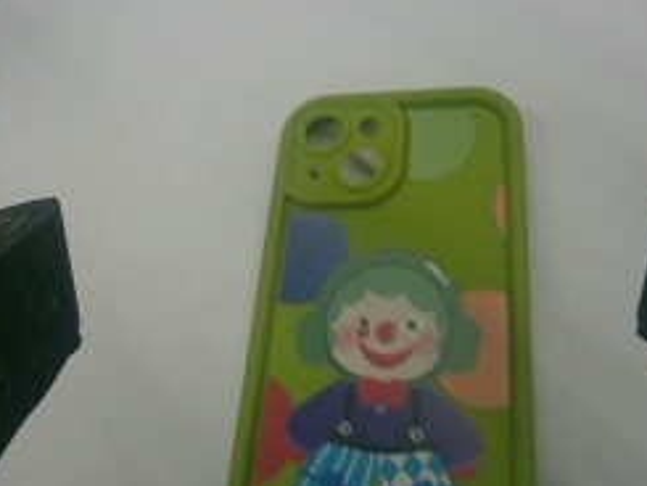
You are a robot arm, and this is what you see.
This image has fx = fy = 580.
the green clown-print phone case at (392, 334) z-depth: 6 in
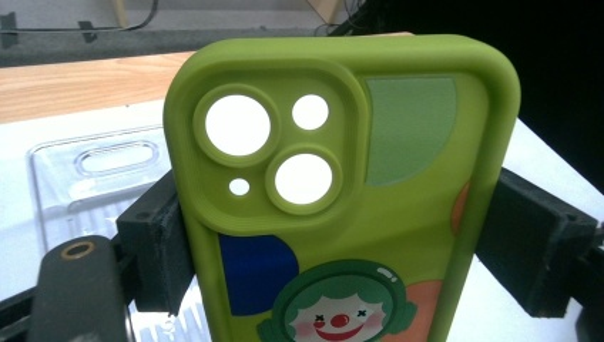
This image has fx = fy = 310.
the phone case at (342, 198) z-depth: 3 in
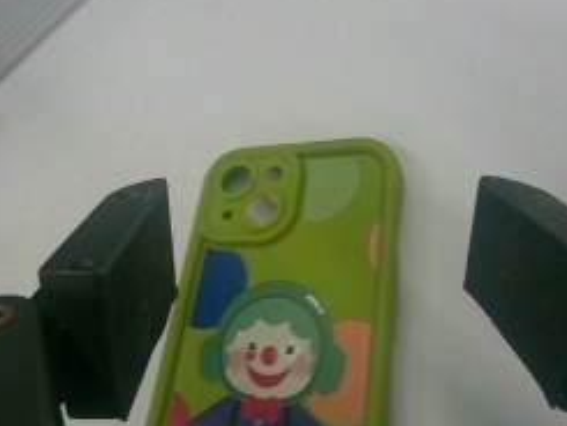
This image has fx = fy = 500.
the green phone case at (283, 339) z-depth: 6 in
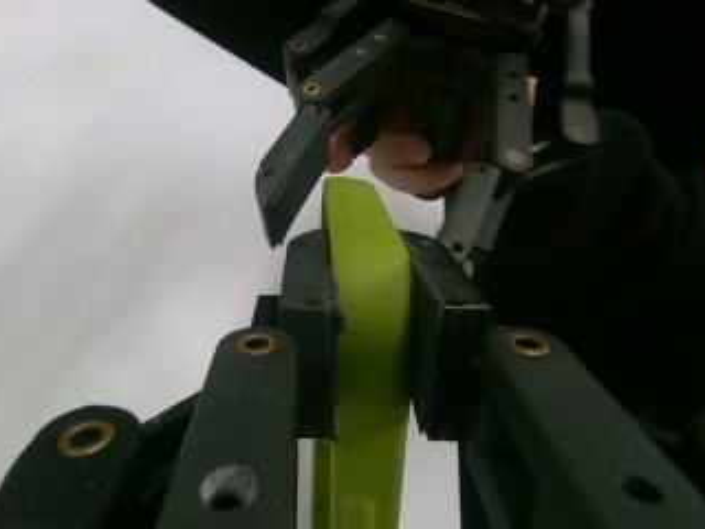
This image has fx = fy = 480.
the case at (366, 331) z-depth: 4 in
